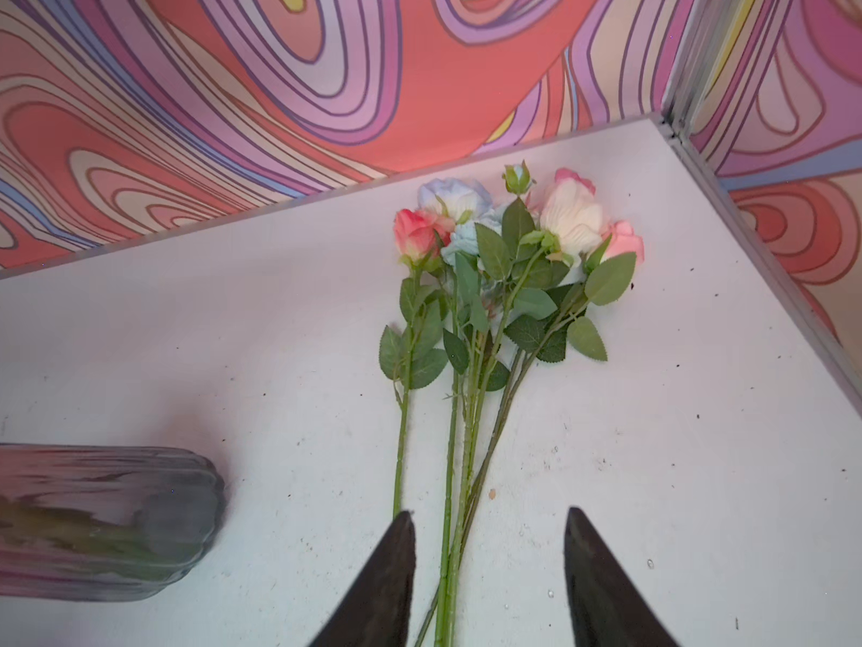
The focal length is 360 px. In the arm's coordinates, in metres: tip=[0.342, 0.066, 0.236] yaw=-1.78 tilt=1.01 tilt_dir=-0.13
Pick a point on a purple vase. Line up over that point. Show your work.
Purple vase: at (102, 520)
Going straight down, the gripper lands at: (510, 544)
Error right in the image: about -0.257 m
Error up in the image: about 0.013 m
Image right, in the arm's axes = (cos(yaw), sin(yaw)) = (cos(-1.78), sin(-1.78)) = (-0.208, -0.978)
Image up, in the arm's axes = (-sin(yaw), cos(yaw)) = (0.978, -0.208)
Move = error right * image right + error up * image up = -0.257 * (-0.208, -0.978) + 0.013 * (0.978, -0.208) = (0.066, 0.249) m
Target = tip + move = (0.342, 0.066) + (0.066, 0.249) = (0.408, 0.315) m
Distance to move = sqrt(0.066^2 + 0.249^2) = 0.258 m
Lined up before the move (within 0.02 m)? 0.258 >= 0.02, so no
